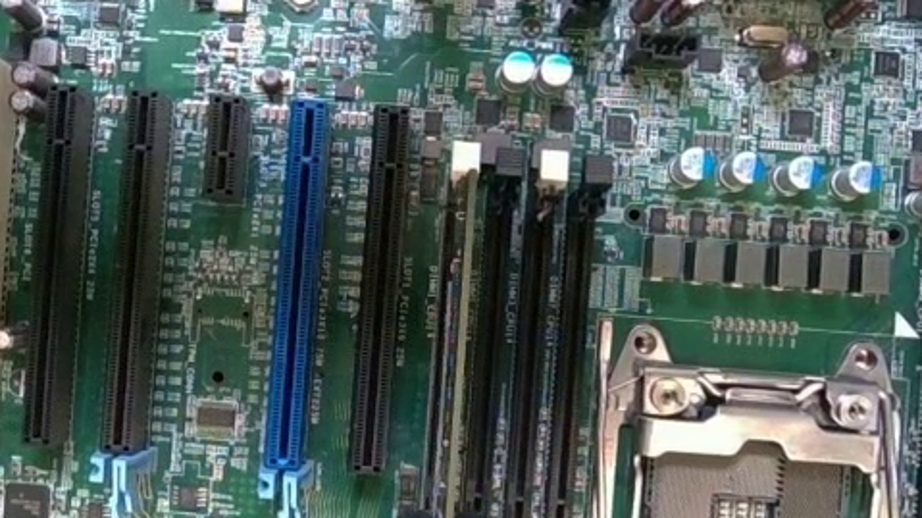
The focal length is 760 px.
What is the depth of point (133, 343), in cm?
18.4
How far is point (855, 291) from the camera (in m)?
0.184
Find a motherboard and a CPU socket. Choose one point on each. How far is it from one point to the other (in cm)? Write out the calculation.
Motherboard: at (247, 407), depth: about 19.3 cm
CPU socket: at (747, 505), depth: about 18.8 cm
Offset across the image: about 12.8 cm
Depth offset = 19.3 - 18.8 = 0.5 cm
Total distance = sqrt(offset across the image^2 + depth offset^2) = sqrt(12.8^2 + 0.5^2) = 12.8 cm
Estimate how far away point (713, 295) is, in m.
0.190
